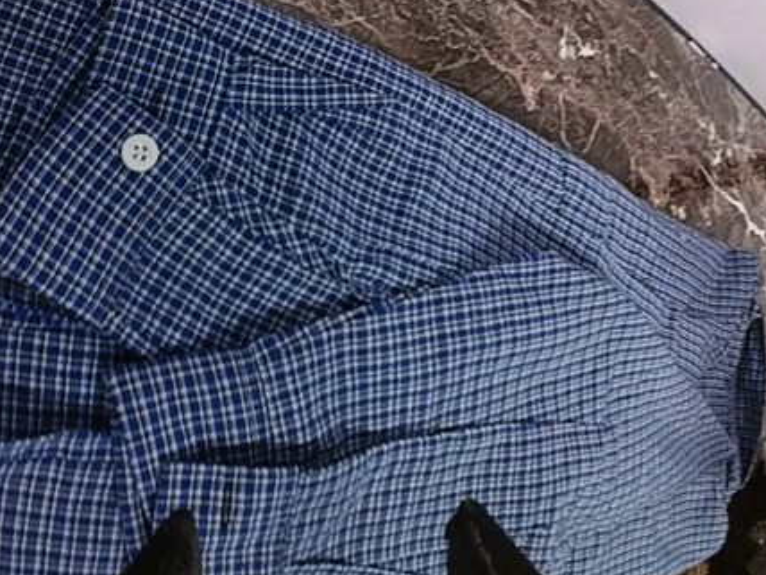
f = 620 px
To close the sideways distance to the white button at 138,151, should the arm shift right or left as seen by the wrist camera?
left
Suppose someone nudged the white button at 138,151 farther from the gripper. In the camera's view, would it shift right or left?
left
